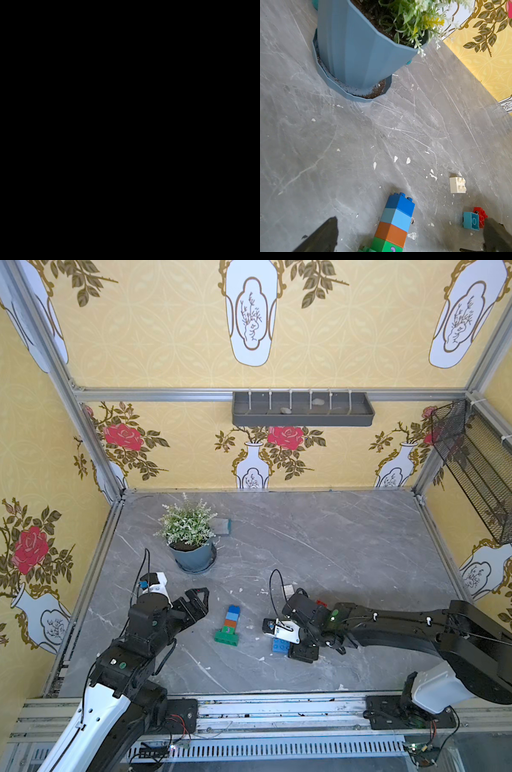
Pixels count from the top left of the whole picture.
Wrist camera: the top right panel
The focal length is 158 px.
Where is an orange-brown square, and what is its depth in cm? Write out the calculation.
Position in the image: (392, 234)
Edges: (377, 228), (405, 239)
Span in pixels = √((405 - 377)² + (239 - 228)²) = 30 px
Physical span ≈ 4.2 cm
Distance from the camera = focal length × physical span / span in pixels = 158 × 4.2 / 30 = 22.1 cm
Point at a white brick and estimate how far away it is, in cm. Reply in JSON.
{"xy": [457, 184], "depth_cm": 35.0}
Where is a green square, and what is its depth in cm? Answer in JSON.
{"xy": [388, 251], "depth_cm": 20.1}
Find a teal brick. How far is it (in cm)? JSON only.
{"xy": [471, 221], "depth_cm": 34.2}
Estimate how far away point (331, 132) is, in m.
0.225
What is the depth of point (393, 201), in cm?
24.0
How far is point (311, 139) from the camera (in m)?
0.206
